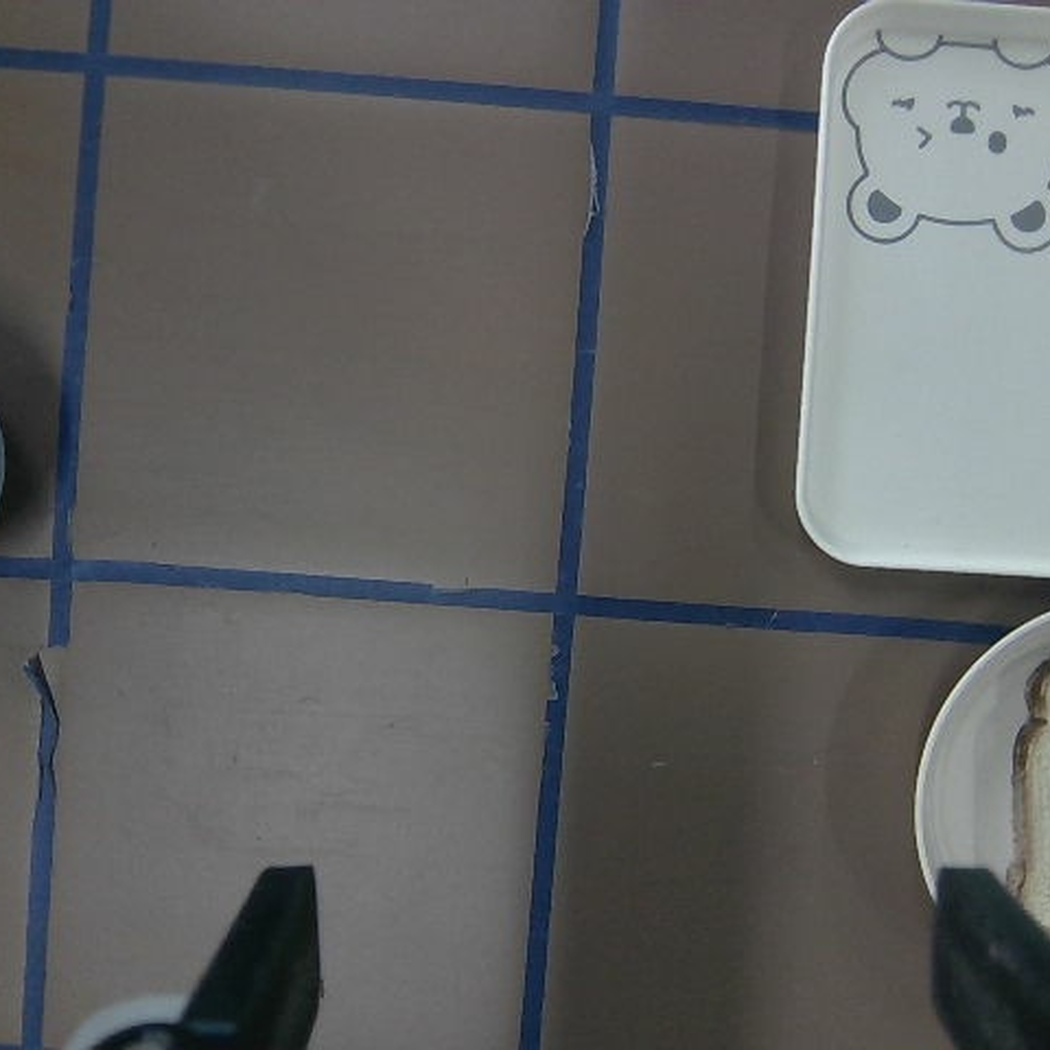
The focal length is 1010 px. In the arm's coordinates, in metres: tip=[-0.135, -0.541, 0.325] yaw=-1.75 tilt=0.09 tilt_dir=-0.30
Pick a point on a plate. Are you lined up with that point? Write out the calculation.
Plate: pixel (963, 825)
Where the gripper would land: (559, 636)
Gap right in the picture ≈ 0.195 m
Gap up in the picture ≈ -0.093 m
Picture right, in the arm's axes = (cos(yaw), sin(yaw)) = (cos(-1.75), sin(-1.75)) = (-0.178, -0.984)
Picture up, in the arm's axes = (-sin(yaw), cos(yaw)) = (0.984, -0.178)
Move = gap right × picture right + gap up × picture up = 0.195 × (-0.178, -0.984) + (-0.093) × (0.984, -0.178) = (-0.126, -0.175) m
New position = tip + move = (-0.135, -0.541) + (-0.126, -0.175) = (-0.261, -0.716) m
Length of the move = √((-0.126)² + (-0.175)²) = 0.216 m
Lined up (within 0.02 m)? 0.216 ≥ 0.02, so no
